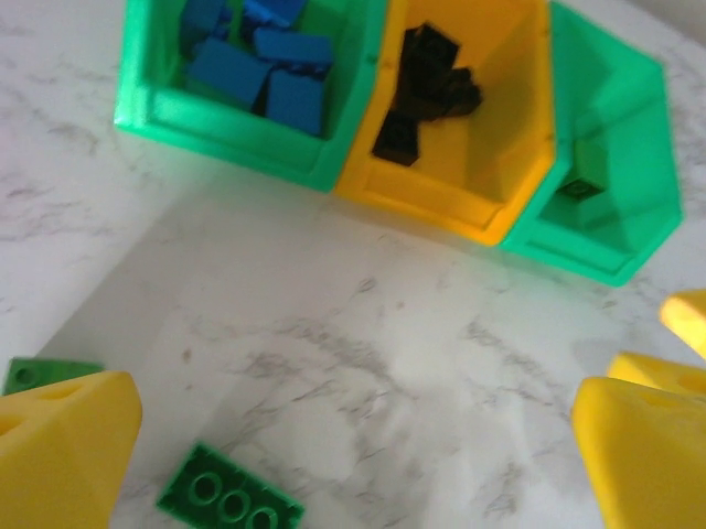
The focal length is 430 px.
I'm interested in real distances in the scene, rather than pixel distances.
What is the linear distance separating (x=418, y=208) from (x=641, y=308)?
0.826ft

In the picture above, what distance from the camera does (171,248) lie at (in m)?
0.24

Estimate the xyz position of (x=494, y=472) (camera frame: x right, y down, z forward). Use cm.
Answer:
(9.4, 13.8, 28.2)

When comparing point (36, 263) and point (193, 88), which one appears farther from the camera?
point (193, 88)

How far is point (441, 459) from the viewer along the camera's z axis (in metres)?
0.27

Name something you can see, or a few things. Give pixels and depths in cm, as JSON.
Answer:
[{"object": "green plate", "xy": [230, 505], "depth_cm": 20.2}]

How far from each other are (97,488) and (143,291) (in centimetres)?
16.4

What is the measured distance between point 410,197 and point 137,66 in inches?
6.36

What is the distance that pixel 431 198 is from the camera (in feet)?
0.88

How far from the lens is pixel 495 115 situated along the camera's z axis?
12.62 inches

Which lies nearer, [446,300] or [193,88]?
[193,88]

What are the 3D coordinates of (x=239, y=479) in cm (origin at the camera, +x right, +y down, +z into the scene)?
(-5.3, 10.4, 20.5)

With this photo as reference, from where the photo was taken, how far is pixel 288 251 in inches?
10.56

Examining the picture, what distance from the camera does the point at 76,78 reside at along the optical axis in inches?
9.71

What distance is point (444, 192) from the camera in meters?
0.27

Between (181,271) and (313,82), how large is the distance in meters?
0.14

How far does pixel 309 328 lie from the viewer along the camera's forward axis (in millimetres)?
261

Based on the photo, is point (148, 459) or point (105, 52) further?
point (105, 52)
